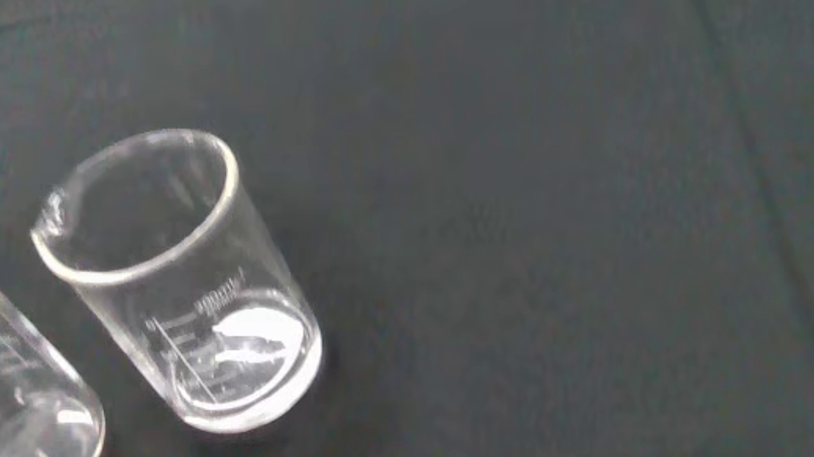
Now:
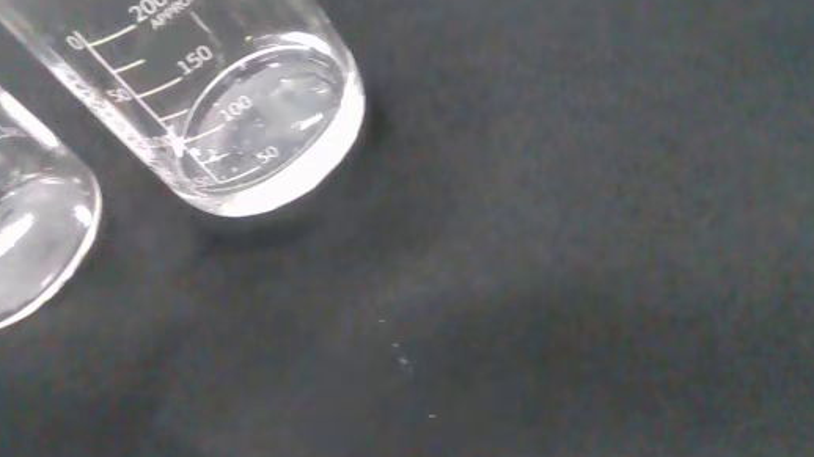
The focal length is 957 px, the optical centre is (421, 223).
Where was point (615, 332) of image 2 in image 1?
out of view
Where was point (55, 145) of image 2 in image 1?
[72, 376]
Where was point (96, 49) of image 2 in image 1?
[157, 325]
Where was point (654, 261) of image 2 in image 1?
out of view
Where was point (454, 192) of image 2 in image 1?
[395, 415]
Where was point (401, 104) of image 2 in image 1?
[348, 345]
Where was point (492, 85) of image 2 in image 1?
[415, 334]
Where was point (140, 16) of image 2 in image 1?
[193, 303]
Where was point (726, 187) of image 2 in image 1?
[580, 416]
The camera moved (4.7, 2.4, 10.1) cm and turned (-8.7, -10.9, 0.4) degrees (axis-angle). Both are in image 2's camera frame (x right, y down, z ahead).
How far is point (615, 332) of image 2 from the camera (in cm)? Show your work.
In image 1: out of view, so can't triangulate
Depth by eye ≈ 19.9 cm
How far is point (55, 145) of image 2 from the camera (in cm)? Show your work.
In image 1: (72, 376)
Lens distortion: small
Without the rotation = (72, 376) rotated by (8.7, 10.9, -0.4) degrees = (271, 227)
Shift in x = 271 - 55 = 216 px
Pixels from centre = 271 - 421 = -150 px
Depth = (focal length · move right - pixels from centre · move ahead) / shift = (957 · 4.7 - (-150) · 10.1) / 216 = (4497.9 - (-1515)) / 216 = 6012.9 / 216 = 27.8 cm
